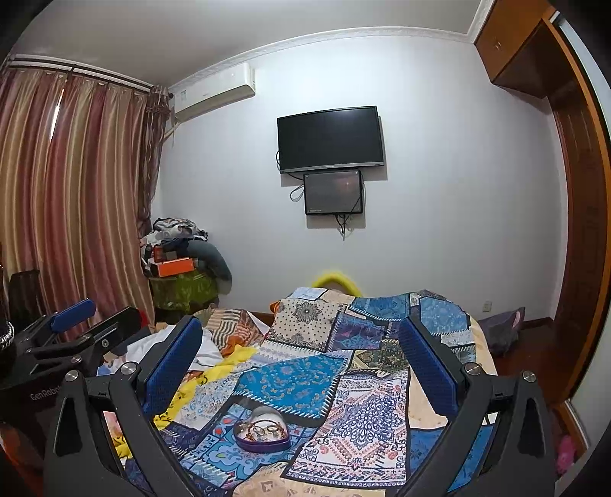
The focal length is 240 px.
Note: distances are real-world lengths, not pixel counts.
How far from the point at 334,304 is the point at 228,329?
0.608 metres

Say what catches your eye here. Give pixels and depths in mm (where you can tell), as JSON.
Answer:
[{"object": "striped curtain", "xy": [69, 214]}, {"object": "orange box", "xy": [174, 267], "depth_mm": 1552}]

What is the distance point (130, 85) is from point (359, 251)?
2649 millimetres

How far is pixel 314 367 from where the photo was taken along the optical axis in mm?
573

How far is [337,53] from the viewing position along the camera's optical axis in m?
1.367

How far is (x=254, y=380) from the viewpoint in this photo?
1.602ft

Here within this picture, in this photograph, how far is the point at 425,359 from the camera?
0.089 metres

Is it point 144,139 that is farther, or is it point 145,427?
point 144,139

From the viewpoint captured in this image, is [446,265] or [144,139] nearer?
[446,265]

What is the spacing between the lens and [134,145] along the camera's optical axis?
5.503 ft

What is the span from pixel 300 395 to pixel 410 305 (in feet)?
2.143

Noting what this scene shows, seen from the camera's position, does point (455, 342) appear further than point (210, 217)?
No

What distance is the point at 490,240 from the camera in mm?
1284

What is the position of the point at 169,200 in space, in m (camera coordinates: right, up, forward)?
(-1.286, 0.530, 2.077)

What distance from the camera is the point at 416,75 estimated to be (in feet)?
4.032

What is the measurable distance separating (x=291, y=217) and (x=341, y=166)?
20.84 inches

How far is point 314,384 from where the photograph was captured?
0.483 metres

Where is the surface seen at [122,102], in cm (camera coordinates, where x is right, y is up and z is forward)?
(-165.6, 141.8, 141.1)
